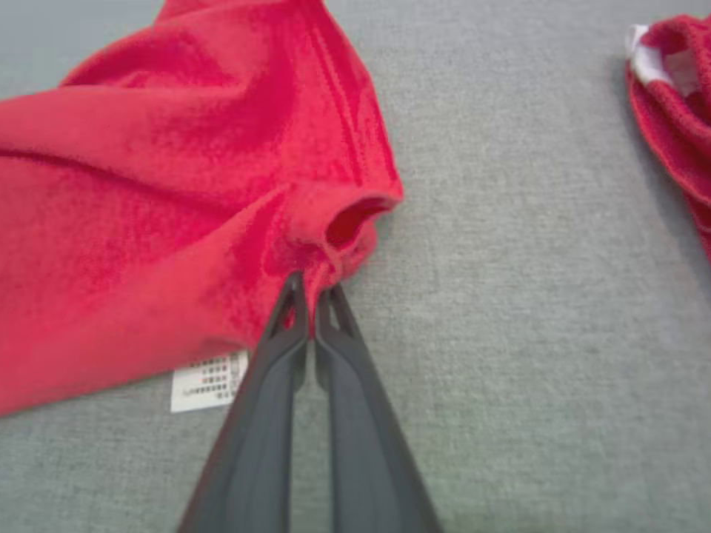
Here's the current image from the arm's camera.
How far into the scene is the red cloth at 65,244, counting from the camera? Tell me briefly.
Answer:
Maybe 4.5 in.
what depth is point 187,168 at
Tell me briefly.
Answer:
It's about 4.7 in away.
How far back from the lens is point 109,111? Tell me briefly.
Answer:
4.3 in from the camera.
What distance separates point 284,157 from the camera? Tell me briefly.
Answer:
About 5.2 in from the camera.
Let me check the distance from point 109,111 to the red cloth at 65,244. Tell me briefly.
Answer:
approx 1.9 in
Camera distance of point 413,254? Tell me briefly.
Answer:
Estimated at 5.2 in.
What distance separates point 141,241 from the camera? Tell me briefly.
Answer:
Estimated at 4.7 in.
